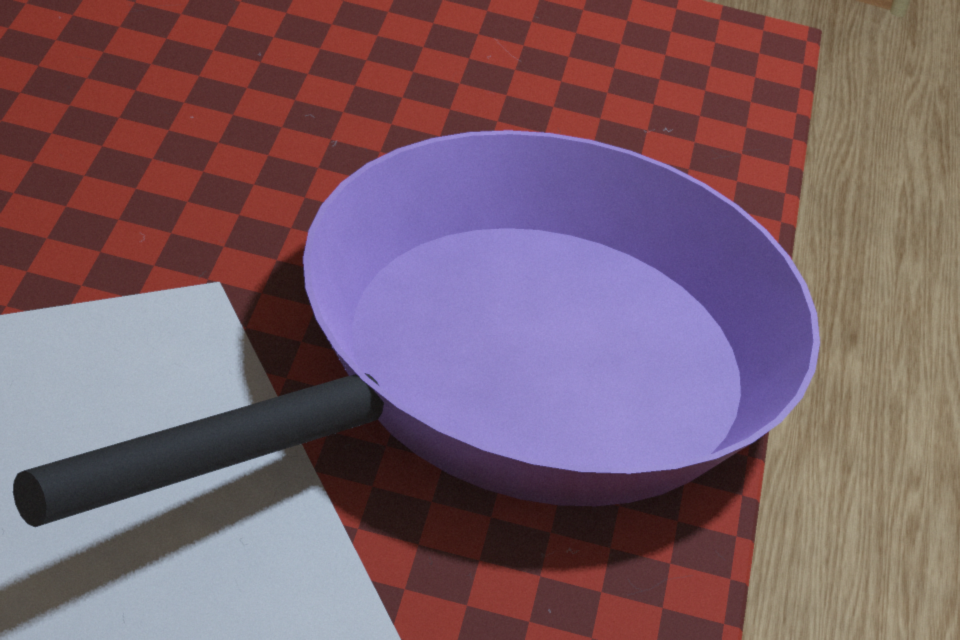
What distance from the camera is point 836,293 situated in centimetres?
217.3

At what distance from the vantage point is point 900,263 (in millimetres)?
2230

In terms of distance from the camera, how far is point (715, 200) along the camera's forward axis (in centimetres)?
103.6

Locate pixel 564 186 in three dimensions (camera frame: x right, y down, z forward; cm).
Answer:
(4.3, -6.7, 105.6)

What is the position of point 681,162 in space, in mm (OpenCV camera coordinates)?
(109, -85, 1132)

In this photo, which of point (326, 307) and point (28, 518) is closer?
point (28, 518)

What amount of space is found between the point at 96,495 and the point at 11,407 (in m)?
0.13

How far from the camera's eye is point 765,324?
1.00m

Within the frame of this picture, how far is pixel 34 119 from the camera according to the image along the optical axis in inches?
42.04

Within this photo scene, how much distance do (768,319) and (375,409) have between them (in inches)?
8.46

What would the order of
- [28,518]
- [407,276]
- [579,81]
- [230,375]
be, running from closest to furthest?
[28,518]
[230,375]
[407,276]
[579,81]

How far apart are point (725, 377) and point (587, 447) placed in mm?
91

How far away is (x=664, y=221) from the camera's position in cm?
104.9

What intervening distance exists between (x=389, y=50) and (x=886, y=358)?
1.06 meters

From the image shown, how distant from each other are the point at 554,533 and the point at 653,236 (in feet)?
0.67

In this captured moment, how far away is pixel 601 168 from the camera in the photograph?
41.49 inches

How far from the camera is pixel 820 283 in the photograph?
2.18 m

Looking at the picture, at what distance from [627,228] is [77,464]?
0.36 meters

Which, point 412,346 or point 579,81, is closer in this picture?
point 412,346

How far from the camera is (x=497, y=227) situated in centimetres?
105.5

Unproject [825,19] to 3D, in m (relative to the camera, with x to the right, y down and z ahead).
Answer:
(0.426, -0.370, 2.588)

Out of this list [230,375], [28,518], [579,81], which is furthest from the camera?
[579,81]
